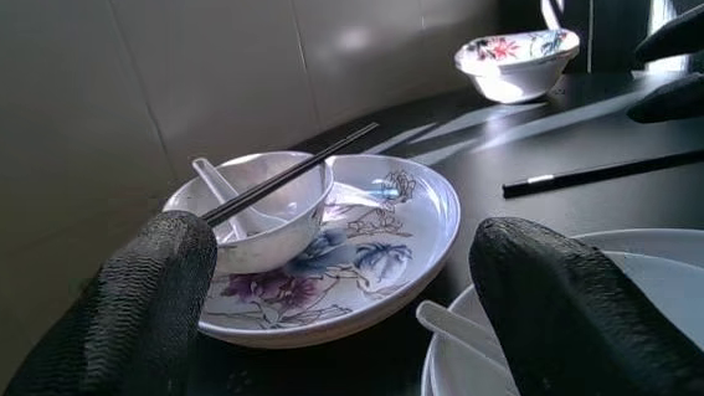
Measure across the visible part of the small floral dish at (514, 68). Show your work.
Physical size ≈ 10.5 cm
Edges: (466, 74), (566, 62)
Size in the image = sqrt((566 - 466)^2 + (74 - 62)^2) = 101 px
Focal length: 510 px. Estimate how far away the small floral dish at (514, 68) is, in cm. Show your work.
Depth = focal length * physical size / size in the image = 510 * 10.5 / 101 = 53.0 cm
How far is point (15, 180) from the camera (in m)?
0.469
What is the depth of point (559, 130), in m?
0.496
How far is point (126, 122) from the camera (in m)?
0.510
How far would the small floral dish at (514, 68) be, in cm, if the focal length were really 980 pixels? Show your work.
Depth = focal length * physical size / size in the image = 980 * 10.5 / 101 = 101.9 cm
